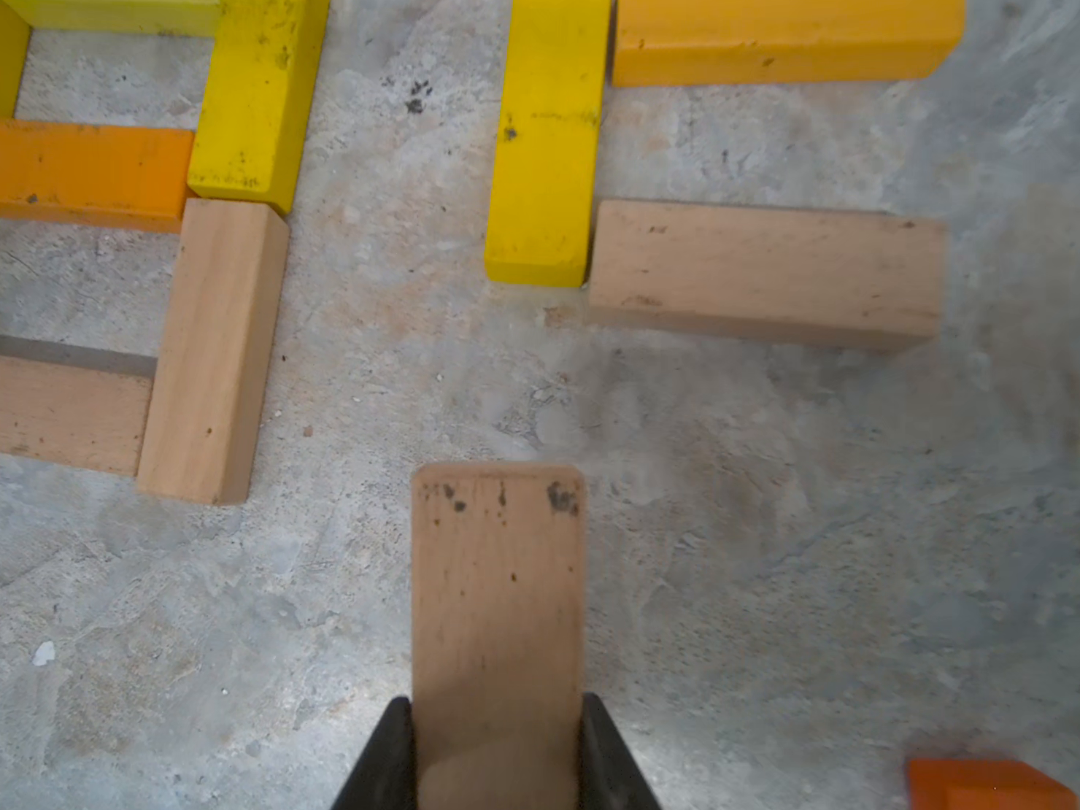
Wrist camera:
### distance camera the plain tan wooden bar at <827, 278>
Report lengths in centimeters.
13.2 centimeters

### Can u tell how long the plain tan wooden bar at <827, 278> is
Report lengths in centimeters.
9.1 centimeters

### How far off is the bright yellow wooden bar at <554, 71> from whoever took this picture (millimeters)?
146 millimeters

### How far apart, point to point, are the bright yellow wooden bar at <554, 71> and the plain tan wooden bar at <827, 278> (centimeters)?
9.5 centimeters

